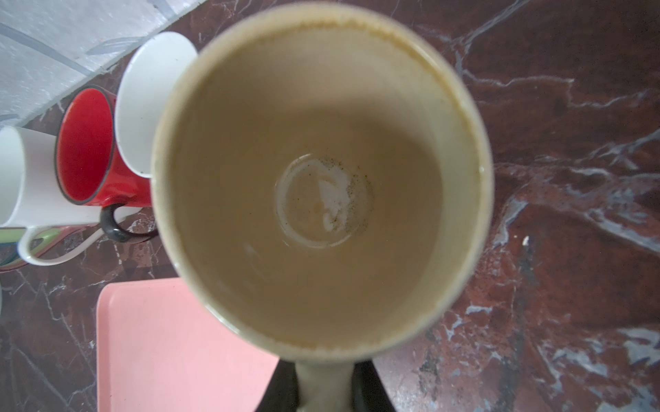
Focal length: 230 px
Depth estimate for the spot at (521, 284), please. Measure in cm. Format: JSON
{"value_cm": 14}

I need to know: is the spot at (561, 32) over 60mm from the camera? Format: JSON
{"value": true}

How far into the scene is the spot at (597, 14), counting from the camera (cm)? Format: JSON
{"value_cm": 13}

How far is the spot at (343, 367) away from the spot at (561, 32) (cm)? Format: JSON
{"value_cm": 21}

